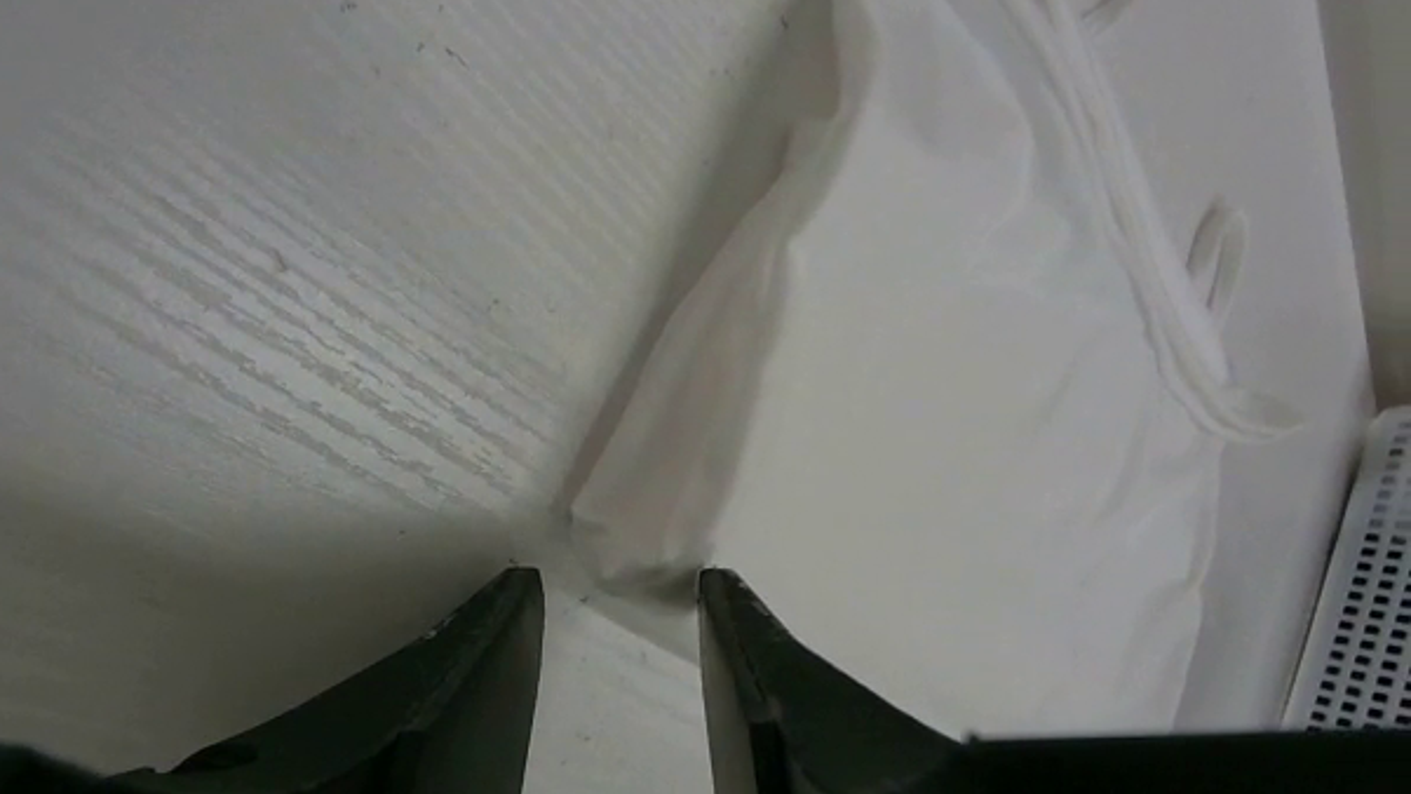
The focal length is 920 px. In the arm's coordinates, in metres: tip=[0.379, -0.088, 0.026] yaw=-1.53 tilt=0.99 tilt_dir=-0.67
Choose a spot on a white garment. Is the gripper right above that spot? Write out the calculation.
White garment: at (937, 405)
Spot straight below the gripper: (558, 572)
Error right in the picture ≈ 0.121 m
Error up in the picture ≈ 0.020 m
Picture right, in the arm's axes = (cos(yaw), sin(yaw)) = (cos(-1.53), sin(-1.53)) = (0.041, -0.999)
Picture up, in the arm's axes = (-sin(yaw), cos(yaw)) = (0.999, 0.041)
Move = error right × picture right + error up × picture up = 0.121 × (0.041, -0.999) + 0.020 × (0.999, 0.041) = (0.025, -0.120) m
New position = tip + move = (0.379, -0.088) + (0.025, -0.120) = (0.404, -0.208) m
Distance to move = √(0.025² + (-0.120)²) = 0.123 m
Lined up (within 0.02 m)? 0.123 ≥ 0.02, so no
